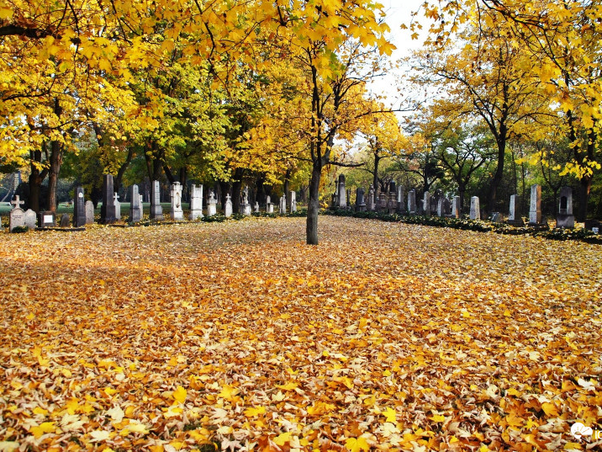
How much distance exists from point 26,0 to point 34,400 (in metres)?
5.06

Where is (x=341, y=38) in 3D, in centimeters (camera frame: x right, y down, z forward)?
(37, -169, 332)

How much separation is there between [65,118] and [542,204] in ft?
113

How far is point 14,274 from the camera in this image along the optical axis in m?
7.19

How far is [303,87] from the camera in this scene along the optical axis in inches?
492

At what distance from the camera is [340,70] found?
4036 millimetres

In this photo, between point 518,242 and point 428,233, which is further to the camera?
point 428,233

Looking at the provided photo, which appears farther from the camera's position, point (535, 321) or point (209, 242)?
point (209, 242)

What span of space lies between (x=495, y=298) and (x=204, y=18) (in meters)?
5.64

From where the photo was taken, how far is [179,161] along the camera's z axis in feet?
80.9

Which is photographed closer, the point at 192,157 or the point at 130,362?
the point at 130,362

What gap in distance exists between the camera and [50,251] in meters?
9.87

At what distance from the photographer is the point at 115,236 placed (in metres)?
13.3

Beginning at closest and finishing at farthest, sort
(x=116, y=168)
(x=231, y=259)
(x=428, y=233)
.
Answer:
1. (x=231, y=259)
2. (x=428, y=233)
3. (x=116, y=168)

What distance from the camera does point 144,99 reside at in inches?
829

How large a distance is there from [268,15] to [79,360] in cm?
392

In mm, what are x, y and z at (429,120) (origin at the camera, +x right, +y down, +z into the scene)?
(7832, -6417, 22322)

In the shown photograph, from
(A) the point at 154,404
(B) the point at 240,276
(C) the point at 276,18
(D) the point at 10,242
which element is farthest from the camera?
(D) the point at 10,242

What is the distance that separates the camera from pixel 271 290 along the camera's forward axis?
6.51m

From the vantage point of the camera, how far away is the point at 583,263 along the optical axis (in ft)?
27.9

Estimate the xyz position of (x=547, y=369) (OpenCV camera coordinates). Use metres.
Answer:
(2.38, 1.39, 3.49)

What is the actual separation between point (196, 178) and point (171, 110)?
914 centimetres

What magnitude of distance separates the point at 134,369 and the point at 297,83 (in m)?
11.7
